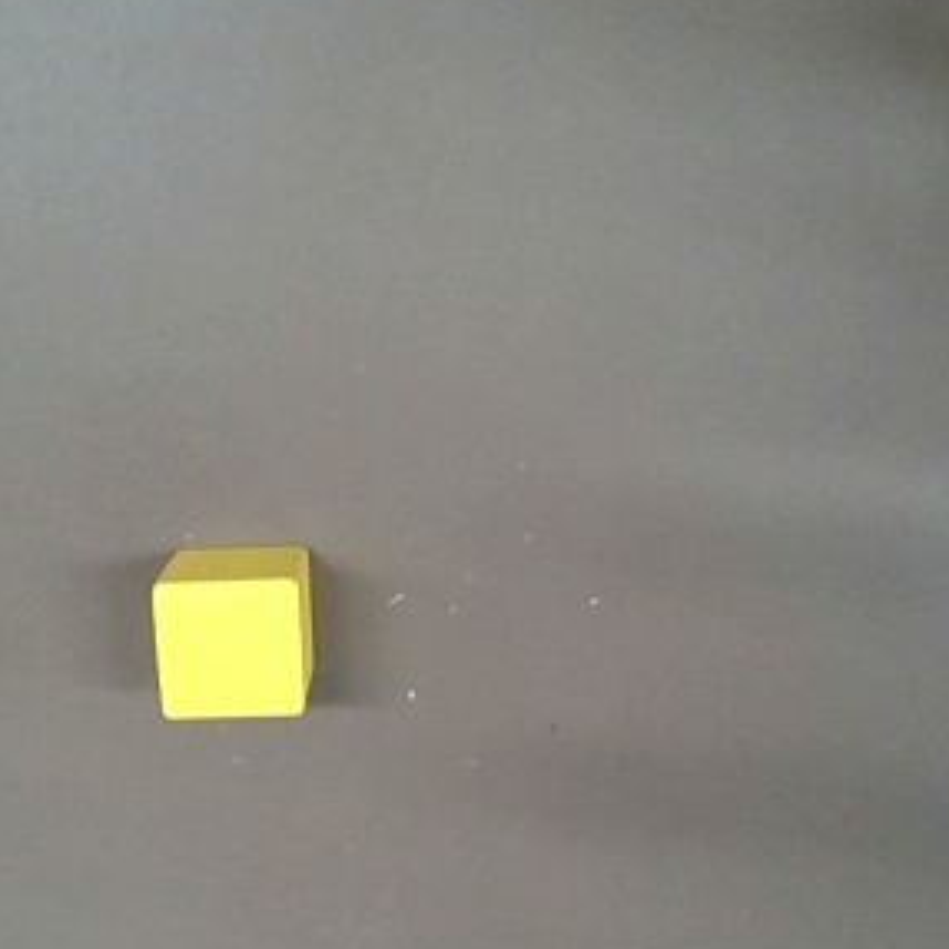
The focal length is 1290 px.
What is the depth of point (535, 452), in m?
0.462
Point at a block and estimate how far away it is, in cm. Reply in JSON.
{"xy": [230, 632], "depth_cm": 43.1}
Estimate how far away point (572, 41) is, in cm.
41.8
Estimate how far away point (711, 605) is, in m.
0.478
